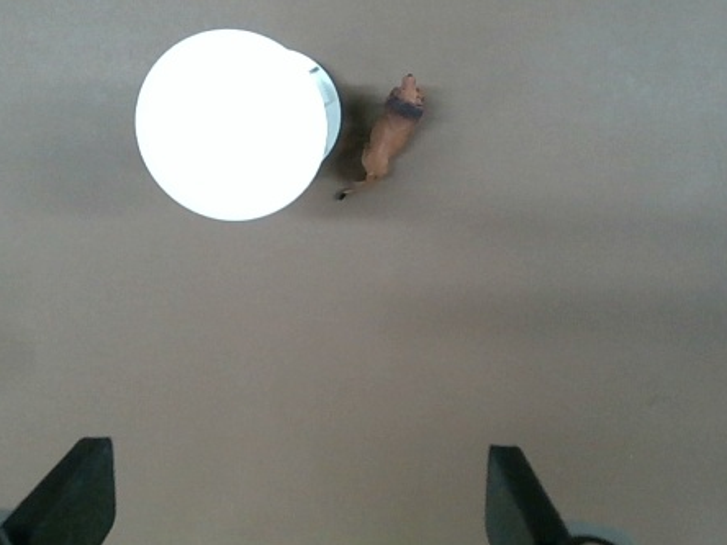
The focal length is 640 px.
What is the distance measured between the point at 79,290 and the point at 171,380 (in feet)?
0.425

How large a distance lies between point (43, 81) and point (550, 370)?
57.6 cm

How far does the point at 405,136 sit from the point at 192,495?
0.439m

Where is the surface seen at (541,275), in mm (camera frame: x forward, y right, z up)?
(642, 177, -3)

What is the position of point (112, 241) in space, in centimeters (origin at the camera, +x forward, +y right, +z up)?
(61.6, -24.8, 3.1)

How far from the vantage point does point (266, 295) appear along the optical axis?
2.084 feet

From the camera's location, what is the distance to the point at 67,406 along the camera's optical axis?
0.654 metres

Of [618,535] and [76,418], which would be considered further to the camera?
[618,535]

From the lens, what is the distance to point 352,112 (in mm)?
597

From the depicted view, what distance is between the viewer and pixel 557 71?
59.6 centimetres

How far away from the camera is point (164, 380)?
0.652 metres

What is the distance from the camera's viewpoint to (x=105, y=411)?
0.657 m

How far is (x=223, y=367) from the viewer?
651 mm

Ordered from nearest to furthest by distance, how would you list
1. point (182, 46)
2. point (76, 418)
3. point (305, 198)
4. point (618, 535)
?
point (182, 46) → point (305, 198) → point (76, 418) → point (618, 535)

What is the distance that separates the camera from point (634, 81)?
1.974 ft

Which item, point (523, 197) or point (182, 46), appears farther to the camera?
point (523, 197)

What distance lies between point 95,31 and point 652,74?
526mm

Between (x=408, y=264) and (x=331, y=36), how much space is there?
0.755 ft

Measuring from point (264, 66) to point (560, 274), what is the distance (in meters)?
0.390

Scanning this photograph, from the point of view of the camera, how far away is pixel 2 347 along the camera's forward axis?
2.089ft

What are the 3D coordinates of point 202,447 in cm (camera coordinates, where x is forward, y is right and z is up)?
(67.0, -17.0, -18.4)

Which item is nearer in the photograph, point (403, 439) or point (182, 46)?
point (182, 46)

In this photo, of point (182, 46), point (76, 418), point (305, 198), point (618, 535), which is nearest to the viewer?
point (182, 46)
